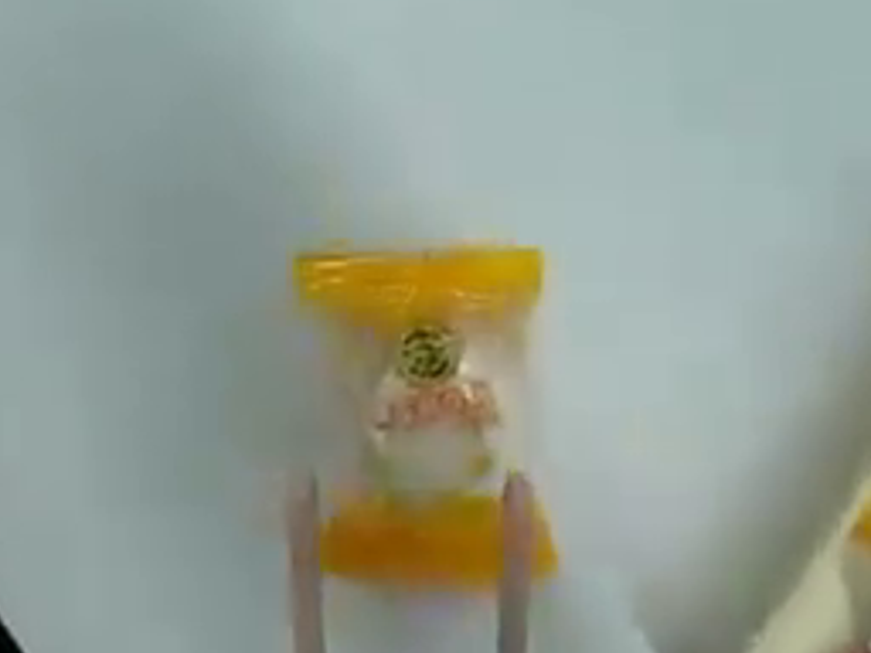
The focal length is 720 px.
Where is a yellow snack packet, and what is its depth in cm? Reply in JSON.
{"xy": [426, 324], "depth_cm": 14.7}
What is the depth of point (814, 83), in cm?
14.0
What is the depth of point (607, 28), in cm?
14.4
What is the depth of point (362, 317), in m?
0.15
